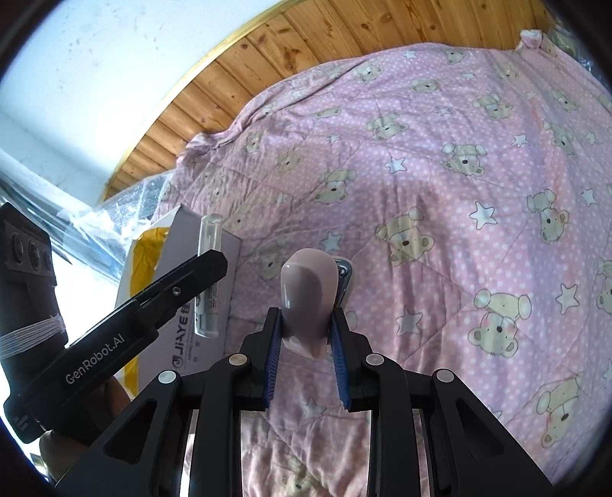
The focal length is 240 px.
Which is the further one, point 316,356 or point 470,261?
point 470,261

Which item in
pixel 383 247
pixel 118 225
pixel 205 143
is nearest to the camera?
pixel 383 247

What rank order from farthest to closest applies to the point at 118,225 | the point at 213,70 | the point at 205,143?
the point at 118,225 > the point at 205,143 > the point at 213,70

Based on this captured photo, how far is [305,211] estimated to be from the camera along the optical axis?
0.321 metres

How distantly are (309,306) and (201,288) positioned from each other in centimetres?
6.4

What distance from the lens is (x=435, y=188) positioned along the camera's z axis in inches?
8.78

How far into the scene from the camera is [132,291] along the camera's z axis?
0.381 metres

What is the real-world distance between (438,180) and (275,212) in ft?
0.769

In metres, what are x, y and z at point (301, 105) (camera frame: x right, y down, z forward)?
(-0.001, -0.306, 0.422)

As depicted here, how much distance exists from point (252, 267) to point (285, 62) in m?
0.435

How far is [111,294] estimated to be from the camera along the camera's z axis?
89.7 cm

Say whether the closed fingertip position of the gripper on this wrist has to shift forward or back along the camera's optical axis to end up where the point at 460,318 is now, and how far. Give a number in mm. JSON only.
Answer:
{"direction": "forward", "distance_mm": 38}

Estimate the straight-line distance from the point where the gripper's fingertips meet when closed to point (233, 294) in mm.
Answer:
234

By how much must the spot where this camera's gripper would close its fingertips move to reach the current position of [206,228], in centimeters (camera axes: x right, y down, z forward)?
(-6.3, -5.3, 1.4)

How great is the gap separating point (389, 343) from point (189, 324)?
23.6cm

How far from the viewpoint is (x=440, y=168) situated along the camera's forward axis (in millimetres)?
228

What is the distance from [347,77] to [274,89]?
0.548 ft

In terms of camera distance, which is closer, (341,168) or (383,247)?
(383,247)

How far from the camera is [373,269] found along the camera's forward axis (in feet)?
0.769

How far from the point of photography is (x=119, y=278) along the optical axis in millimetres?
894

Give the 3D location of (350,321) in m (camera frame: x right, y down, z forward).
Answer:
(0.048, 0.068, 0.227)

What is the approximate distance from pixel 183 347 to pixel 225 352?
0.224ft

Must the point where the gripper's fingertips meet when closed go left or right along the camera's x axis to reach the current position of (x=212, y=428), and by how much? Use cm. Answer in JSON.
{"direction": "left", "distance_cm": 2.5}

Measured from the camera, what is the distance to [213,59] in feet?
1.200

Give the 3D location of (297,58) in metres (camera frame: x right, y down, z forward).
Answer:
(-0.012, -0.412, 0.374)

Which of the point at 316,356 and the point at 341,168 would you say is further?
the point at 341,168

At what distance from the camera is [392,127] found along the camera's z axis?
11.46 inches
